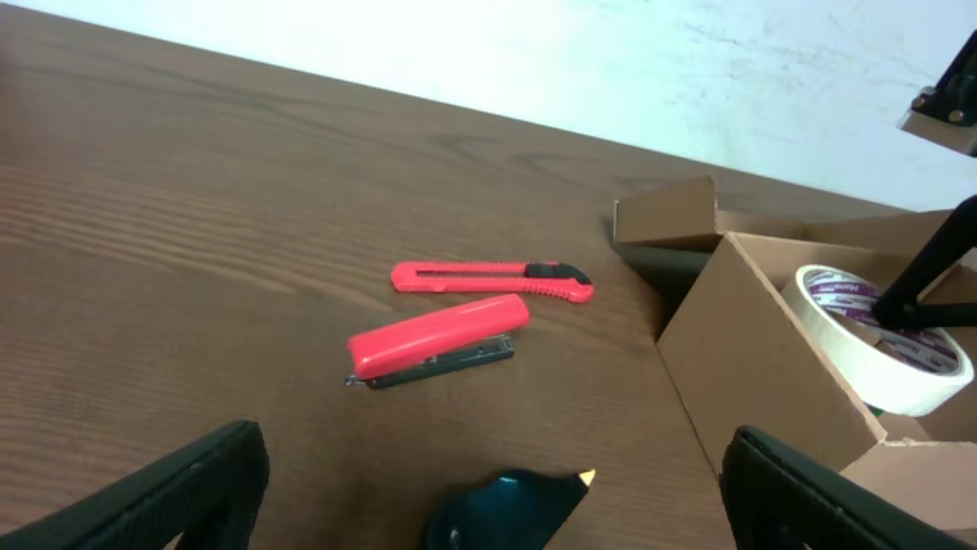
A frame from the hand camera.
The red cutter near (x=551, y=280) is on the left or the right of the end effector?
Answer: right
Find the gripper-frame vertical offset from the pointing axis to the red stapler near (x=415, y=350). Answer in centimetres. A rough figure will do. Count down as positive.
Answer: 8
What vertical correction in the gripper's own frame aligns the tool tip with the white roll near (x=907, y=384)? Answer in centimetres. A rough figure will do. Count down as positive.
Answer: 8
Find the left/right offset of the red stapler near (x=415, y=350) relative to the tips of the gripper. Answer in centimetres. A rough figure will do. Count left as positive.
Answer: 4
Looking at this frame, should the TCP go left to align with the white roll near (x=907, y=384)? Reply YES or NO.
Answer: NO
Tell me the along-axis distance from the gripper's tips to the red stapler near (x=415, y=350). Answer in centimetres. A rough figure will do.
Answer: 15
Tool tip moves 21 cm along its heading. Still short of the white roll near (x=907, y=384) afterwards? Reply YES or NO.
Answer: NO
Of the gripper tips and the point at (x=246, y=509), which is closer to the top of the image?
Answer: the gripper tips
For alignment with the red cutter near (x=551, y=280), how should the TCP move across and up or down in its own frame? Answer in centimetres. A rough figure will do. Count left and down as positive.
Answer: [-4, 9]
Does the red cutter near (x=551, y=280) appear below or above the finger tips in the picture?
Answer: above
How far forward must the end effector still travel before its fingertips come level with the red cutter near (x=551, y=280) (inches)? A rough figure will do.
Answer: 10
